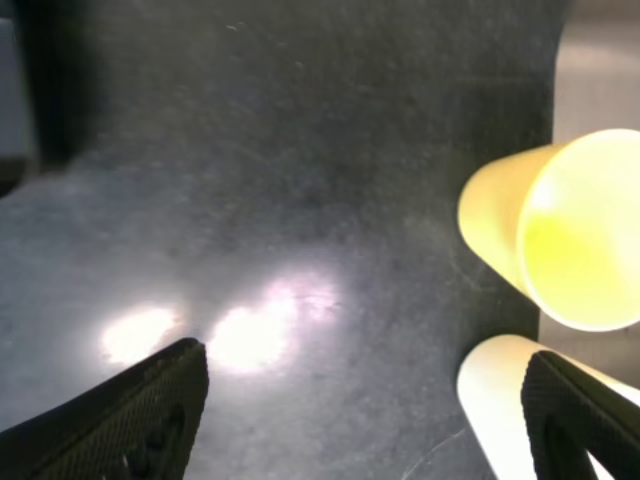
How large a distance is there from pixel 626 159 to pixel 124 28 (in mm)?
224

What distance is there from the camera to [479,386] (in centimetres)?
22.0

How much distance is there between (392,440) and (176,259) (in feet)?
0.523

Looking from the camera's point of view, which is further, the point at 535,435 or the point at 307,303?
the point at 307,303

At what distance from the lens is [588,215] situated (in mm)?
199

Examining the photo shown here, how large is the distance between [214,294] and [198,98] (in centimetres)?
9.7

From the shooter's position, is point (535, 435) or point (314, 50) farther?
point (314, 50)

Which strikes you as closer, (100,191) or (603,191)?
(603,191)

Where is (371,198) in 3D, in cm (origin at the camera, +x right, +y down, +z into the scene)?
(2.7, -2.2, 22.7)

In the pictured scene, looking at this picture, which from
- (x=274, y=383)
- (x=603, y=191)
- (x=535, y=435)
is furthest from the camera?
(x=274, y=383)

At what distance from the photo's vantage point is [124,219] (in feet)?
0.702

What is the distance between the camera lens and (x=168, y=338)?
0.225 meters

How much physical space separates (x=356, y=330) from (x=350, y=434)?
0.062 metres

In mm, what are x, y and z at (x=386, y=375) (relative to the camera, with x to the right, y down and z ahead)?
(38, 77, 244)

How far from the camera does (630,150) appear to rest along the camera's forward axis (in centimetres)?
15.7

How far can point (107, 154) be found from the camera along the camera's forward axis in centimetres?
20.9

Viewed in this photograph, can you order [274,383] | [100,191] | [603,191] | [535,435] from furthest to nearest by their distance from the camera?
[274,383] > [100,191] > [603,191] > [535,435]

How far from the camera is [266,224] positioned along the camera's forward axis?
8.77 inches

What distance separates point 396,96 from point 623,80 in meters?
0.135

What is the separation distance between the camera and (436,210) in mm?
232

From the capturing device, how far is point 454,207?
23.3cm

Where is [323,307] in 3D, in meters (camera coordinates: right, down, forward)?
(0.002, 0.036, 0.232)

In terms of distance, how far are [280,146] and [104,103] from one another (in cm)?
8.3
